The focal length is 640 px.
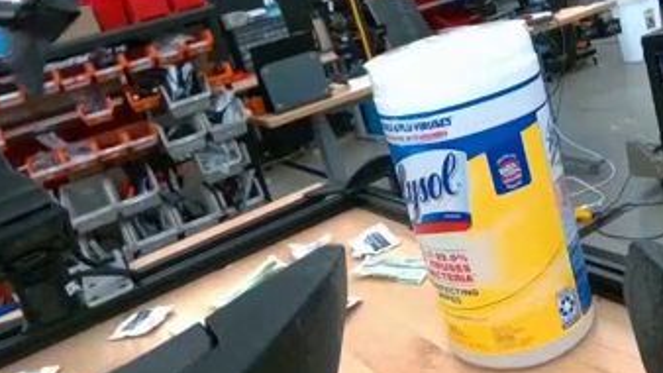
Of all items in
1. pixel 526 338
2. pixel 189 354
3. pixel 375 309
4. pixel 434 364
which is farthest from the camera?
pixel 375 309

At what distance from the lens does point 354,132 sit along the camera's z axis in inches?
126.69

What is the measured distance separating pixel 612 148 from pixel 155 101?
2.065 m

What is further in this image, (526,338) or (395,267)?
(395,267)

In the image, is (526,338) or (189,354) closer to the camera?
(189,354)

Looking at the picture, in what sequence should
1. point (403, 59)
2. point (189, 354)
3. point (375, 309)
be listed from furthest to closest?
point (375, 309)
point (403, 59)
point (189, 354)

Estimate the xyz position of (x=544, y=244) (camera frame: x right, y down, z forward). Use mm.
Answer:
(133, 36, 385)

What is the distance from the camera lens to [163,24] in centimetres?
241.5

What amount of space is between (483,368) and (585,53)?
14.206 feet

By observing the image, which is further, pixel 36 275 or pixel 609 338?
pixel 36 275

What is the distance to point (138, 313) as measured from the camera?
0.736 metres

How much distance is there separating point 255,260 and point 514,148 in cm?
47.0

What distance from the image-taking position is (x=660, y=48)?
7.375ft

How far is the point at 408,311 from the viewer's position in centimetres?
54.3

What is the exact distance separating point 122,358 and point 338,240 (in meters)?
0.253

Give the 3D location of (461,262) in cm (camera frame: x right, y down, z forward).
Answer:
(8.3, 4.7, 39.5)

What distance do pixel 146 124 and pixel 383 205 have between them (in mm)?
2070

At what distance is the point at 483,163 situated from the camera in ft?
1.184

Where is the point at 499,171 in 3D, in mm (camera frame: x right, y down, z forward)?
(99, -9, 363)

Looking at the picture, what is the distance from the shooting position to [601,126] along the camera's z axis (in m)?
3.248

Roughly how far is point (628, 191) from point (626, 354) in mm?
2313

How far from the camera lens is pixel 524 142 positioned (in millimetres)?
360

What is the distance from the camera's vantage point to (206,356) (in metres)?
0.069
